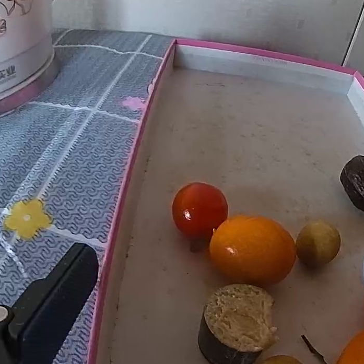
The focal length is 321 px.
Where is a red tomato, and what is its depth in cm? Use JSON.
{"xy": [200, 209], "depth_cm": 15.3}
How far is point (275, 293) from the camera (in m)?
0.147
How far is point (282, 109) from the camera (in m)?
0.273
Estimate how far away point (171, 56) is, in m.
0.272
